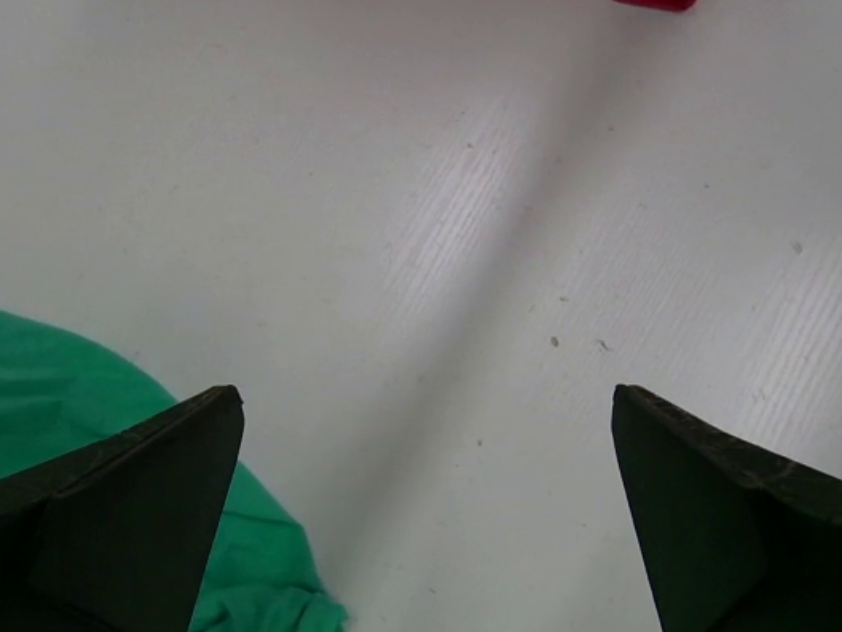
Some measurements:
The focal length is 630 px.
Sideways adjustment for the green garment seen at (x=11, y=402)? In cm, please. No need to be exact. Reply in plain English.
Estimate: 23 cm to the left.
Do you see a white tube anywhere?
Nope.
